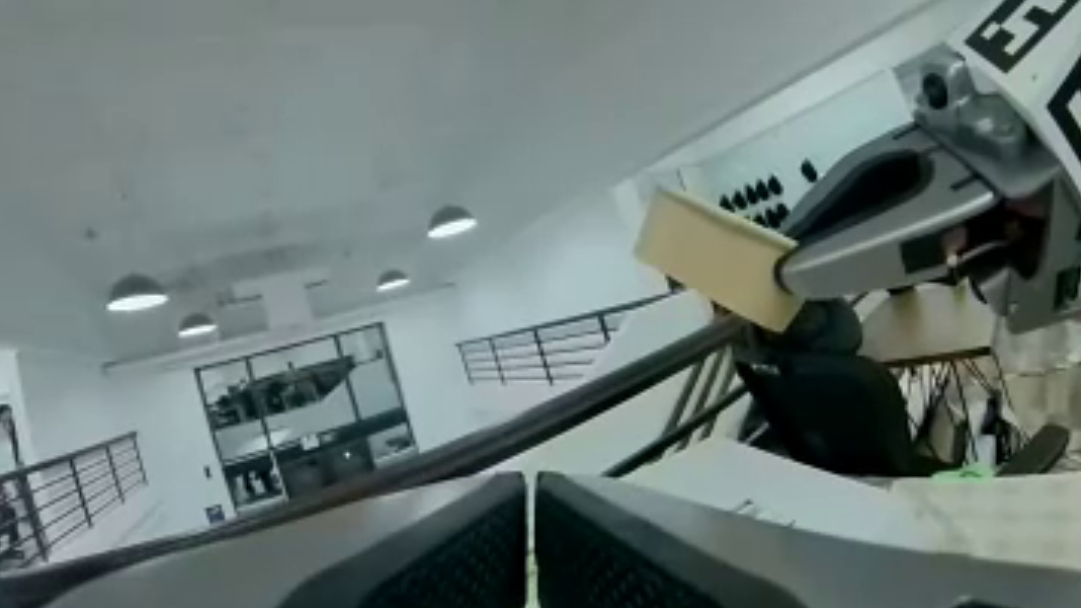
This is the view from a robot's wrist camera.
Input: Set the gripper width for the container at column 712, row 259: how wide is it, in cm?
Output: Roughly 5 centimeters.
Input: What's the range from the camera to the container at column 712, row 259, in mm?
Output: 235 millimeters from the camera.
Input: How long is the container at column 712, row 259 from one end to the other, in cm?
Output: It's 9 centimeters long.
